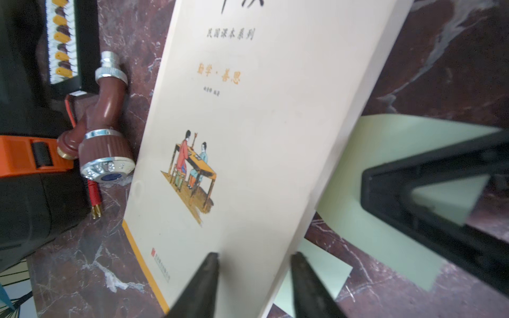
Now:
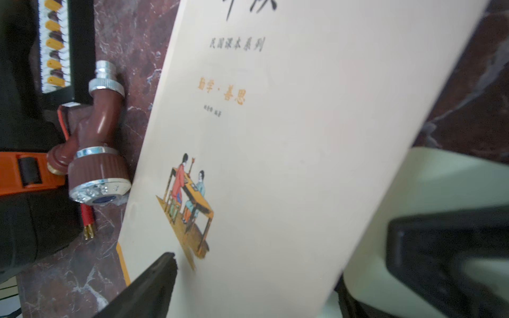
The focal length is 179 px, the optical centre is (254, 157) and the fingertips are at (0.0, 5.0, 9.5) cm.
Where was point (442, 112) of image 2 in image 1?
[400, 84]
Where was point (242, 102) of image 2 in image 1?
[237, 81]
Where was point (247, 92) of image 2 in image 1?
[241, 73]
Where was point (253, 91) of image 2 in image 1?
[247, 71]
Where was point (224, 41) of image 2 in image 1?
[220, 31]
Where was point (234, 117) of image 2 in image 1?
[230, 95]
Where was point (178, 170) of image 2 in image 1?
[181, 145]
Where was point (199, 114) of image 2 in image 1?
[199, 95]
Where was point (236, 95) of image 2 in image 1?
[232, 77]
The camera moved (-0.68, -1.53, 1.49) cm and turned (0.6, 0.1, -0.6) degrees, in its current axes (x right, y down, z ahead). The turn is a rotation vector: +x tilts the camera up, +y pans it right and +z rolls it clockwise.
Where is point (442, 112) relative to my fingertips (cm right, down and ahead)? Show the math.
Match in image 1: (400, 84)
Lens distortion: small
Corrected for the turn = (400, 84) rotated by (-0.6, -0.1, 0.6) degrees = (400, 88)
Shift in x = 400 - 442 = -42 px
Pixels from centre = 400 - 254 = 146 px
Depth = (focal length · move right - pixels from centre · move ahead) / shift = (179 · (-0.68) - 146 · 1.49) / (-42) = (-121.72 - 217.54) / (-42) = -339.26 / (-42) = 8.1 cm
Right of the camera = (x - centre x) · depth / focal length = (442 - 254) · 8.1 / 179 = 8.5 cm
Down from the camera = (y - centre y) · depth / focal length = (112 - 157) · 8.1 / 179 = -2.0 cm
Offset = (right, down, depth) - fingertips = (8.5, -2.0, 8.1) - (0.0, 5.0, 9.5) = (8.5, -7.0, -1.4) cm
Between the fingers? no
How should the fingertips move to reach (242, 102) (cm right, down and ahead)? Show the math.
Match in image 1: (237, 81)
Lens distortion: small, but non-square pixels can throw off triangulation
Depth by eye ≈ 9.6 cm
Right of the camera = (x - centre x) · depth / focal length = (242 - 254) · 9.6 / 179 = -0.6 cm
Down from the camera = (y - centre y) · depth / focal length = (102 - 157) · 9.6 / 179 = -2.9 cm
Offset = (right, down, depth) - fingertips = (-0.6, -2.9, 9.6) - (0.0, 5.0, 9.5) = (-0.6, -7.9, 0.1) cm
Between the fingers? no
